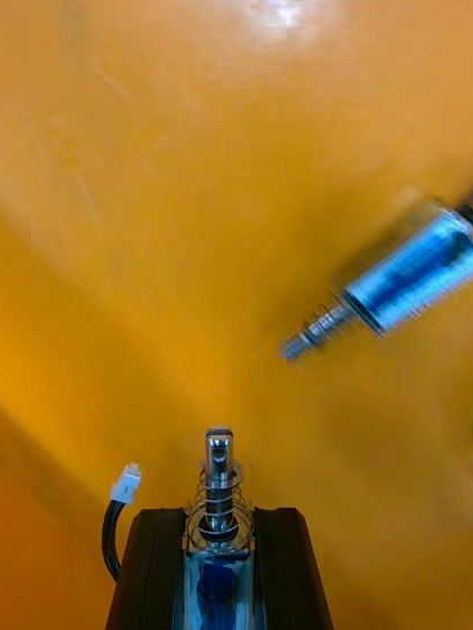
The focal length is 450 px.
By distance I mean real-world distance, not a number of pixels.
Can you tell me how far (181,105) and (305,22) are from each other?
3.2 centimetres

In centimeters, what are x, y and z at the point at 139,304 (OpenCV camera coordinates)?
(-2.7, -0.3, 12.5)

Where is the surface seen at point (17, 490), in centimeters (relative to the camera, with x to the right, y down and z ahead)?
(-7.0, 5.6, 14.0)

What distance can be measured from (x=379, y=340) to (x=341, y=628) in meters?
0.119

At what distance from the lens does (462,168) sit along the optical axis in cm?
10.4

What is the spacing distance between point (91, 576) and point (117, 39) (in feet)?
0.509

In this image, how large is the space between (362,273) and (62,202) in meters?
0.078

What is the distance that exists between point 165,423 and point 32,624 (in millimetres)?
65

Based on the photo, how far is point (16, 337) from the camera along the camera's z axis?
13.2 cm

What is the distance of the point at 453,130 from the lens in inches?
3.98

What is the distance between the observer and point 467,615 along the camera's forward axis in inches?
6.25

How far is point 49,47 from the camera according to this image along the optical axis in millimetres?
102

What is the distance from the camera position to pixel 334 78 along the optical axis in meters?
0.099

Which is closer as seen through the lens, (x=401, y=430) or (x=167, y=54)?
(x=167, y=54)

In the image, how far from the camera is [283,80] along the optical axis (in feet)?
0.329

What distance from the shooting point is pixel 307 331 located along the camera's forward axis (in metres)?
0.117

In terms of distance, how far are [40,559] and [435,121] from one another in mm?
161

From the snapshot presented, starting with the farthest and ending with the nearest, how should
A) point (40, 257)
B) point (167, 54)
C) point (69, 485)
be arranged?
1. point (69, 485)
2. point (40, 257)
3. point (167, 54)

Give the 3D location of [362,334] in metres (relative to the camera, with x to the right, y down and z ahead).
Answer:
(0.034, 0.005, 0.122)

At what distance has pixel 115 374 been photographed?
0.441 feet

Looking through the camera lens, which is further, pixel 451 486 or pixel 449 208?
pixel 451 486

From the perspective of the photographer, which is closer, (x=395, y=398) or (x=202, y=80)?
(x=202, y=80)

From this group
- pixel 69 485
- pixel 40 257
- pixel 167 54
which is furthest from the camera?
pixel 69 485
